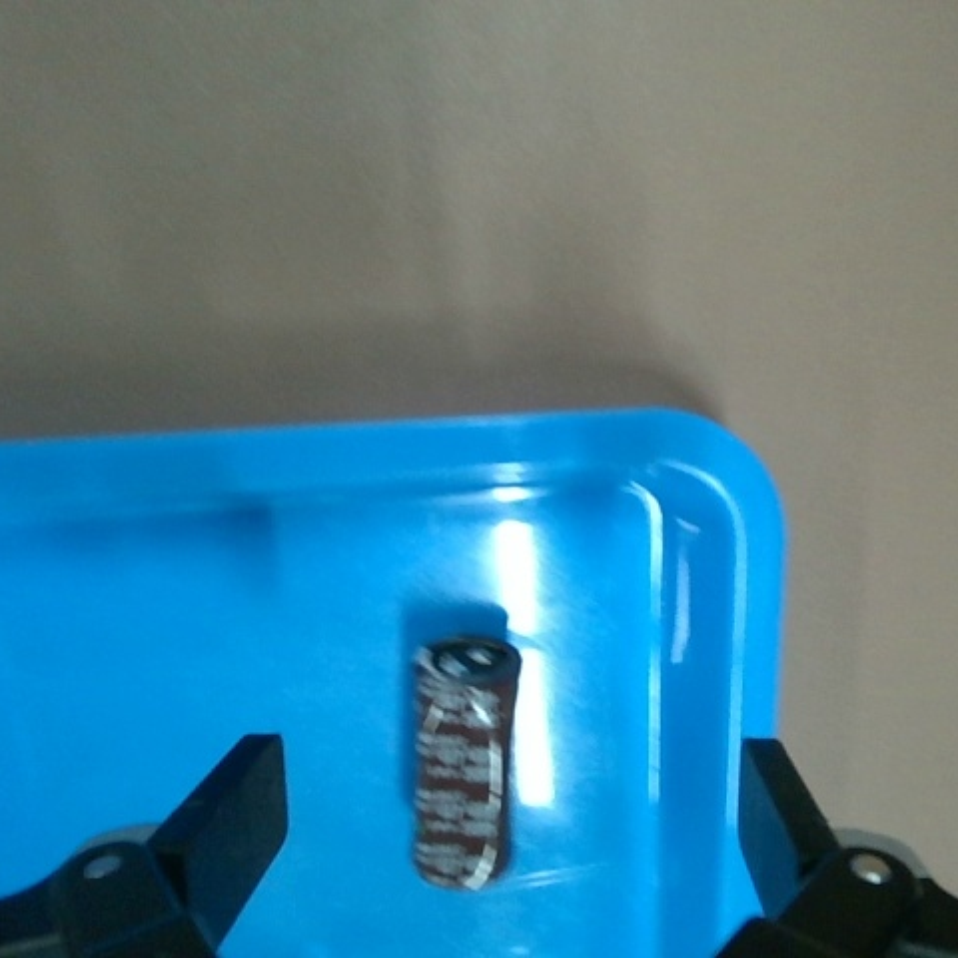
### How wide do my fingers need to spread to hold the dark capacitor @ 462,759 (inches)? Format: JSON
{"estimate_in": 0.9}

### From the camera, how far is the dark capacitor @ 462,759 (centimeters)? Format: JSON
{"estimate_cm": 19.5}

